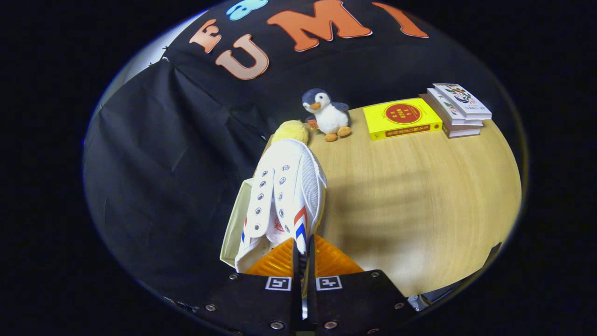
camera-to-yellow soft toy at <290, 130> distance	22.3 inches.
measured depth of the point at <344, 208>	15.3 inches.
est. distance the plush penguin at <329, 114> to the pale cream box at <235, 224>	19.6 inches.
the plush penguin at <329, 114> camera range	19.6 inches.
the yellow book at <402, 118> depth from viewpoint	15.7 inches.
the pale cream box at <235, 224> distance from viewpoint	14.4 inches.
the point at <323, 161> observed depth	20.8 inches.
